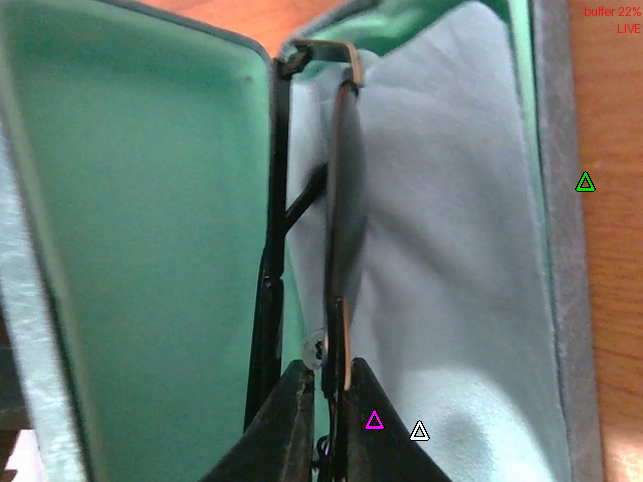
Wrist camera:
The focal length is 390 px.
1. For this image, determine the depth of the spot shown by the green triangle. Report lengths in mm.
76 mm
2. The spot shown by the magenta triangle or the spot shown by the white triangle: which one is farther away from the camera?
the spot shown by the white triangle
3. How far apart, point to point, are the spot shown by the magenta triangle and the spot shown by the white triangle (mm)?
57 mm
